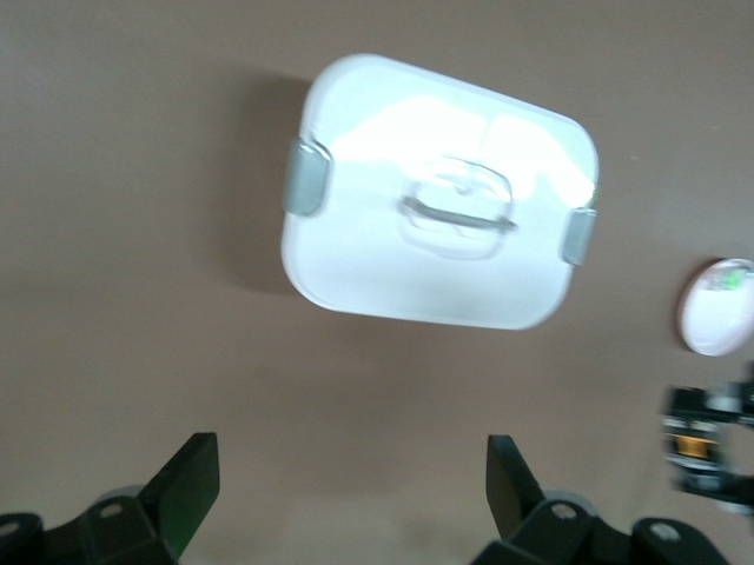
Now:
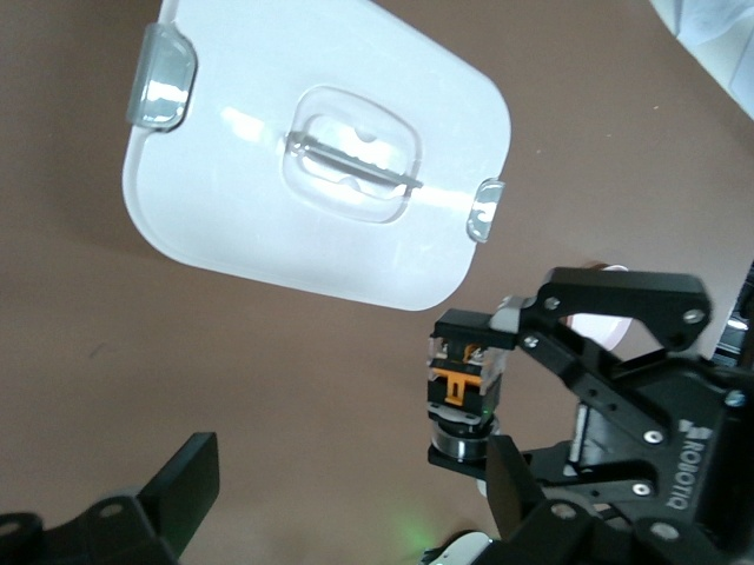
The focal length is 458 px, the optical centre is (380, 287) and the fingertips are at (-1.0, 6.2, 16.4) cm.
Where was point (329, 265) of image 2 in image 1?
[442, 299]
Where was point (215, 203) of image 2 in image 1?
[350, 262]
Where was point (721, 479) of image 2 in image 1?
out of view
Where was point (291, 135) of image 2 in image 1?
[403, 201]
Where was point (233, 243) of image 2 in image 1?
[366, 290]
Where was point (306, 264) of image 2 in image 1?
[424, 300]
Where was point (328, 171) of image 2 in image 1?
[435, 224]
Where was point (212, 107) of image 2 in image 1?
[343, 190]
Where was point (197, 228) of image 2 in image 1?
[338, 283]
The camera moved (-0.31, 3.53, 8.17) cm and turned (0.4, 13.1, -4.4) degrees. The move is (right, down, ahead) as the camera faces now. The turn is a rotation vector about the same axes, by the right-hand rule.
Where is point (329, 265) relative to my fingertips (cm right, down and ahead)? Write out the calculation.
In image 1: (442, 299)
Lens distortion: small
Corrected for the turn = (442, 299) rotated by (-0.4, -13.1, 4.4) degrees = (336, 303)
Shift in y = 303 - 265 = 38 px
Pixels from centre = 303 - 287 = 16 px
Depth = (focal length * move down - pixels from centre * move ahead) / shift = (458 * 3.53 - 16 * 8.17) / 38 = (1616.74 - 130.72) / 38 = 1486.02 / 38 = 39.1 cm
Right of the camera = (x - centre x) * depth / focal length = (329 - 380) * 39.1 / 458 = -4.4 cm
Down from the camera = (y - centre y) * depth / focal length = (265 - 287) * 39.1 / 458 = -1.9 cm
Offset = (right, down, depth) - fingertips = (-4.4, -1.9, 39.1) - (-1.0, 6.2, 16.4) = (-3.4, -8.1, 22.7) cm
Would the fingertips close on that exact spot? no
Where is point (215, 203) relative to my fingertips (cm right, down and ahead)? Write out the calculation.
In image 1: (350, 262)
Lens distortion: small
Corrected for the turn = (350, 262) rotated by (-0.4, -13.1, 4.4) degrees = (243, 258)
Shift in y = 258 - 203 = 55 px
Pixels from centre = 258 - 287 = -29 px
Depth = (focal length * move down - pixels from centre * move ahead) / shift = (458 * 3.53 - (-29) * 8.17) / 55 = (1616.74 - (-236.93)) / 55 = 1853.67 / 55 = 33.7 cm
Right of the camera ≈ -12.3 cm
Down from the camera ≈ -6.3 cm
Offset = (right, down, depth) - fingertips = (-12.3, -6.3, 33.7) - (-1.0, 6.2, 16.4) = (-11.3, -12.5, 17.3) cm
Would the fingertips close on that exact spot? no
